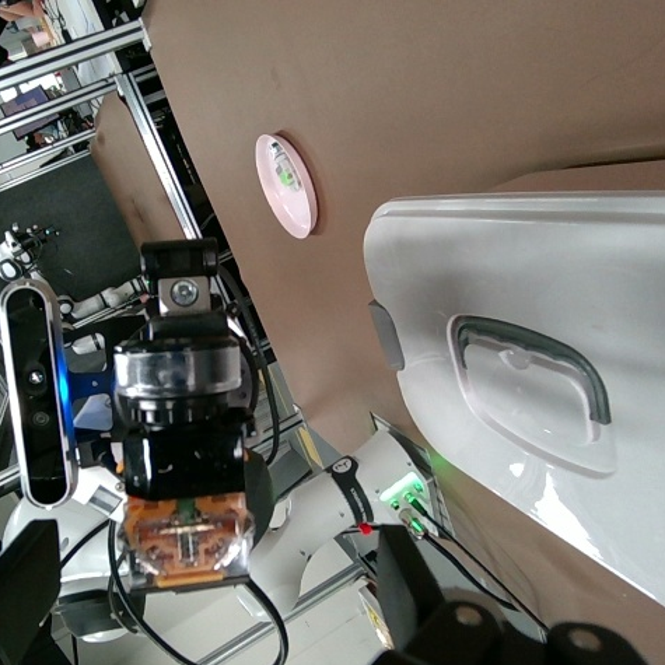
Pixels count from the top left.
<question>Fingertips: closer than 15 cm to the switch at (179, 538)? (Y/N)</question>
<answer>Y</answer>
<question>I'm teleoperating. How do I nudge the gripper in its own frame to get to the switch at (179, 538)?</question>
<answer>2.7 cm left, then 4.8 cm down, then 9.2 cm forward</answer>
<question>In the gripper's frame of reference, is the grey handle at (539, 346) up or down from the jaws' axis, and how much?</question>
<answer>3.8 cm up</answer>
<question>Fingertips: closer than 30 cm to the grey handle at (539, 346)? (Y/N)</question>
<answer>Y</answer>
